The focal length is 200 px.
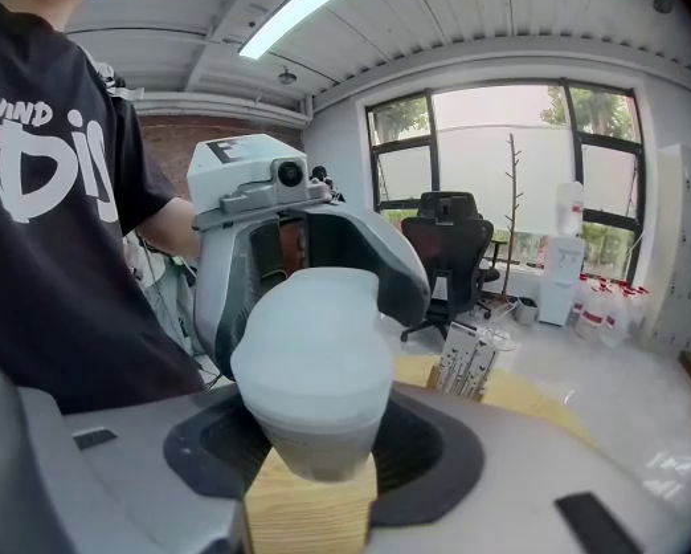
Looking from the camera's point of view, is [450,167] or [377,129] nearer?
[450,167]

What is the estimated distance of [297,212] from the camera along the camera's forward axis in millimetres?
128

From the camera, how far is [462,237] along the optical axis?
1049mm

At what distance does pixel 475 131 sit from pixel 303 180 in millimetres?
2953

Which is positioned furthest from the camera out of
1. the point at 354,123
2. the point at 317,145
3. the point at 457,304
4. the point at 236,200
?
the point at 317,145

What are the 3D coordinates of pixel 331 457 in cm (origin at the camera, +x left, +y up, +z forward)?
(0.4, -8.4, 7.4)

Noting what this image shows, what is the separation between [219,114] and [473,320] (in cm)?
381.8

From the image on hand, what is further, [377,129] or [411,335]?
[377,129]

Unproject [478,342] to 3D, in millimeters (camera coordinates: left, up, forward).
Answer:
(-213, -102, 283)

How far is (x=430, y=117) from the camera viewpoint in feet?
6.94

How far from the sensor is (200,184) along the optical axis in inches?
4.00

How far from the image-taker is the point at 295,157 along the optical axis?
12.3 centimetres

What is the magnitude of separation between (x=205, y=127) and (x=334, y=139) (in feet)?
6.13

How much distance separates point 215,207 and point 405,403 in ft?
0.52

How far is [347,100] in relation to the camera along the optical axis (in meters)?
2.42

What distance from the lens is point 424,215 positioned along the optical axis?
1131mm

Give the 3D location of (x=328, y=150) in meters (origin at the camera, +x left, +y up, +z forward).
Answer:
(0.226, 2.032, 2.898)

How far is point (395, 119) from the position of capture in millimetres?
2461

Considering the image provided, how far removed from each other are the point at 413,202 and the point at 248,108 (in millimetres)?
2583

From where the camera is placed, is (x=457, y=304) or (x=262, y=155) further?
(x=457, y=304)

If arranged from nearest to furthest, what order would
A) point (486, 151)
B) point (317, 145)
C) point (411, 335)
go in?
point (411, 335) < point (486, 151) < point (317, 145)

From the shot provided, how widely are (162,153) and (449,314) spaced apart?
331.5cm

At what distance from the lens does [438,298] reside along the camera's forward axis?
1289 mm
